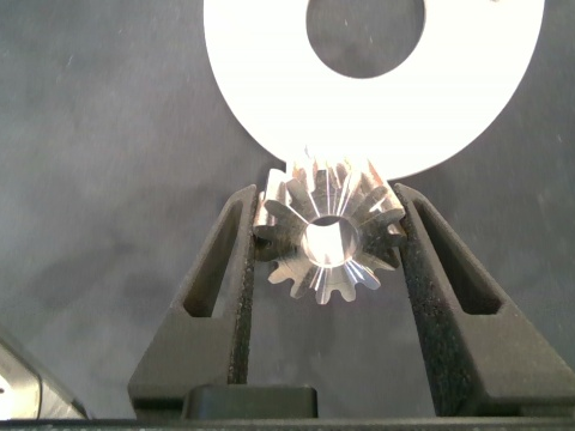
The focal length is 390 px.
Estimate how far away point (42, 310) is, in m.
0.233
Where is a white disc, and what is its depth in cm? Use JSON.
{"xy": [404, 117], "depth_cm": 16.6}
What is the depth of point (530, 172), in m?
0.174
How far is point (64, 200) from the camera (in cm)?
21.0
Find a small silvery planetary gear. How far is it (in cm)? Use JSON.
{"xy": [321, 246], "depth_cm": 11.5}
